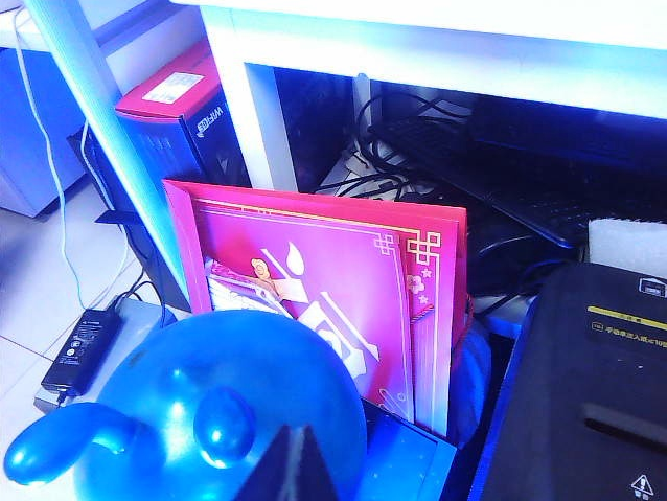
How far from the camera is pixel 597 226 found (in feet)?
1.65

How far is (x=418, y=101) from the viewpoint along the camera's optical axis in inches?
37.27

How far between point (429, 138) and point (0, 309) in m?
1.48

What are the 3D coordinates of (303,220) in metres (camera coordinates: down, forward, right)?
(-0.033, 0.522, -0.033)

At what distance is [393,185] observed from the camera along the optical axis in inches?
31.56

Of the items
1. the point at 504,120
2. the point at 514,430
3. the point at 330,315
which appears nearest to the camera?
the point at 514,430

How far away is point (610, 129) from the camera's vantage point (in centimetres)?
70.3

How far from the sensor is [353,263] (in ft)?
1.68

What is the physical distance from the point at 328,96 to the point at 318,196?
0.41m

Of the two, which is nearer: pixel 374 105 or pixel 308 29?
pixel 308 29

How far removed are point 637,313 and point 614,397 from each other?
0.09m

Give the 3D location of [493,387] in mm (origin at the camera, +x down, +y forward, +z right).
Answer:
(178, 618, 208)

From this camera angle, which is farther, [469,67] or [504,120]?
[504,120]

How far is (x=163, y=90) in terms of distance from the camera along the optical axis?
1.994 feet

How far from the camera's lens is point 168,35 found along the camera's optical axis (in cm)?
66.4

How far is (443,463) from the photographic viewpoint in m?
0.56

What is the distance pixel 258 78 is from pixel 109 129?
0.22 metres

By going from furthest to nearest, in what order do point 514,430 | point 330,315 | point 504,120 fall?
1. point 504,120
2. point 330,315
3. point 514,430

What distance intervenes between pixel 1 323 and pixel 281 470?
5.765ft

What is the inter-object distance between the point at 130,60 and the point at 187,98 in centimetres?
11.1

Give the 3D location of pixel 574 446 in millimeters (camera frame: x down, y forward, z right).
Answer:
(143, 348, 176)

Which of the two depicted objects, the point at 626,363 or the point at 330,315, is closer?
the point at 626,363

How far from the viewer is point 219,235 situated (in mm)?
607
